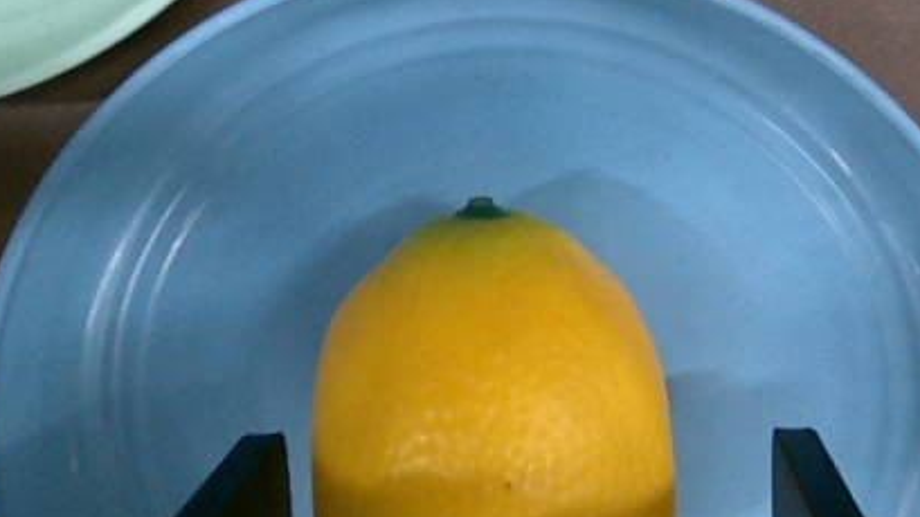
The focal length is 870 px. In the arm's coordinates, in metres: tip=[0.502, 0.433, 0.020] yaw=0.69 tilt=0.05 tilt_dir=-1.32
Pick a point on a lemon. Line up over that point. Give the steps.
Lemon: pixel (491, 446)
Spot straight below the gripper: (531, 450)
Error right in the picture ≈ -0.002 m
Error up in the picture ≈ 0.023 m
Picture right, in the arm's axes = (cos(yaw), sin(yaw)) = (cos(0.69), sin(0.69)) = (0.771, 0.637)
Picture up, in the arm's axes = (-sin(yaw), cos(yaw)) = (-0.637, 0.771)
Move = error right · picture right + error up · picture up = -0.002 · (0.771, 0.637) + 0.023 · (-0.637, 0.771) = (-0.016, 0.016) m
Target = tip + move = (0.502, 0.433) + (-0.016, 0.016) = (0.486, 0.449) m
Distance to move = √((-0.016)² + 0.016²) = 0.023 m
Lined up before moving (within 0.02 m)? 0.023 ≥ 0.02, so no
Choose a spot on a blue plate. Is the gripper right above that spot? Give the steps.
Blue plate: pixel (831, 221)
Spot straight below the gripper: (531, 450)
Error right in the picture ≈ 0.057 m
Error up in the picture ≈ 0.042 m
Picture right, in the arm's axes = (cos(yaw), sin(yaw)) = (cos(0.69), sin(0.69)) = (0.771, 0.637)
Picture up, in the arm's axes = (-sin(yaw), cos(yaw)) = (-0.637, 0.771)
Move = error right · picture right + error up · picture up = 0.057 · (0.771, 0.637) + 0.042 · (-0.637, 0.771) = (0.017, 0.069) m
Target = tip + move = (0.502, 0.433) + (0.017, 0.069) = (0.519, 0.502) m
Distance to move = √(0.017² + 0.069²) = 0.071 m
Lined up (within 0.02 m)? 0.071 ≥ 0.02, so no
